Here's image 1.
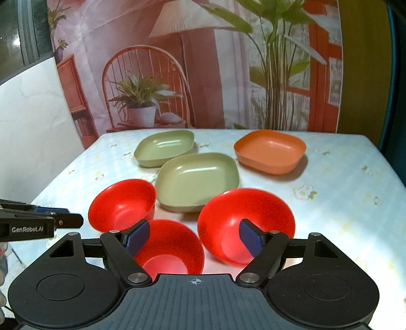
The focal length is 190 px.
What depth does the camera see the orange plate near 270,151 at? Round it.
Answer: 0.39 meters
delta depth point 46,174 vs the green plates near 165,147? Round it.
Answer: 0.44 meters
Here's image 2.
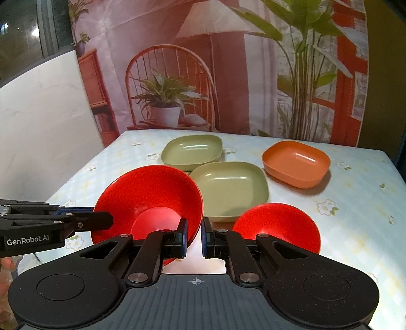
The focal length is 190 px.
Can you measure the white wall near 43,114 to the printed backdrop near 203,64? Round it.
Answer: 0.92 meters
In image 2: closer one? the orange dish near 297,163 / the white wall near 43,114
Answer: the orange dish
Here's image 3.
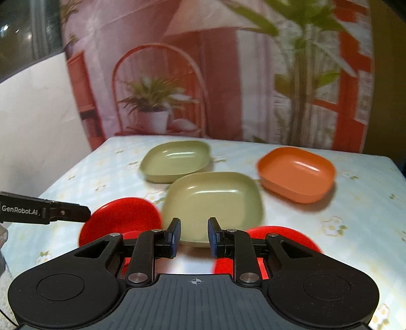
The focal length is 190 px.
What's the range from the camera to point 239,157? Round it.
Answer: 0.41 meters
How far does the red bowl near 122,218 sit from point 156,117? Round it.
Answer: 0.48 meters
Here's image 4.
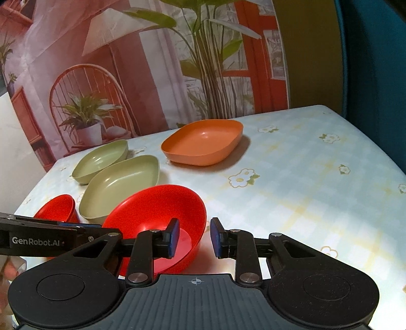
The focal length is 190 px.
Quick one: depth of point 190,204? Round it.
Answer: 0.18 meters
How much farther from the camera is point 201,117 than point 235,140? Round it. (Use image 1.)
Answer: 0.17 meters
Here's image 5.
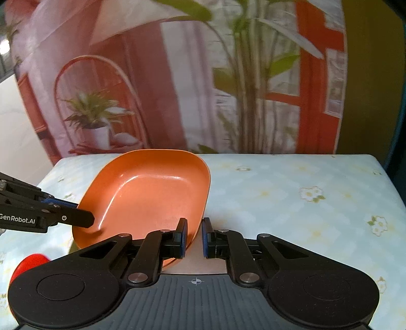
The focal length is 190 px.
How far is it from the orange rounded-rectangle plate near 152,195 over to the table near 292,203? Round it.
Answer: 0.20 meters
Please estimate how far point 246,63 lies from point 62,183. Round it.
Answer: 0.53 meters
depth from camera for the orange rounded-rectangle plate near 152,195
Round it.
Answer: 0.20 meters
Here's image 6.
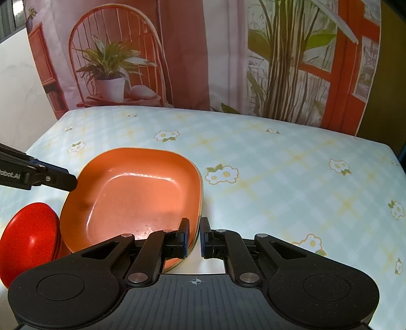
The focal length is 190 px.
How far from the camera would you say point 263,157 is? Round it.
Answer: 0.27 meters
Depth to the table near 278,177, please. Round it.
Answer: 0.24 meters
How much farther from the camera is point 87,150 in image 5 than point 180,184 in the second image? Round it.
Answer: 0.45 meters
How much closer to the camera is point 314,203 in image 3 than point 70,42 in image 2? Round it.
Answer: 0.53 meters
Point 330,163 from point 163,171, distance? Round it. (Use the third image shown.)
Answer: 0.34 meters
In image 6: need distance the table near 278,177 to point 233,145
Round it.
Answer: 0.09 meters
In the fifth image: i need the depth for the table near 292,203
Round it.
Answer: 0.26 meters
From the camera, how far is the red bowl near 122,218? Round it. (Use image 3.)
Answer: 0.26 meters
